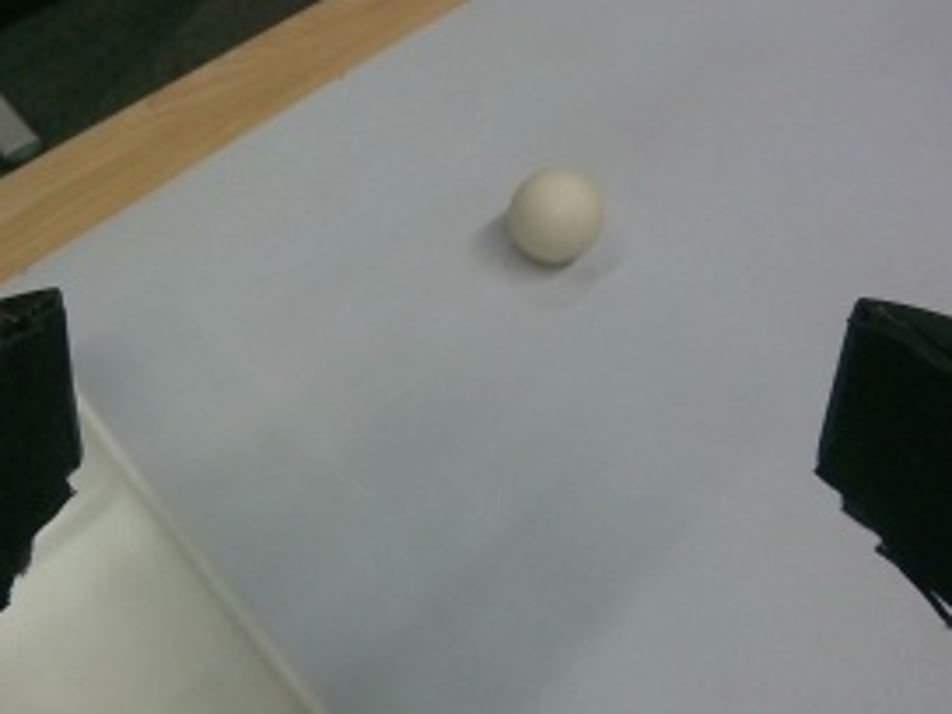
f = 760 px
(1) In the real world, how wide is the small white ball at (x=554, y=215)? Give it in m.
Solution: 0.038 m
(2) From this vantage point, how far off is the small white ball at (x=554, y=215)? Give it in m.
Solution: 0.314 m
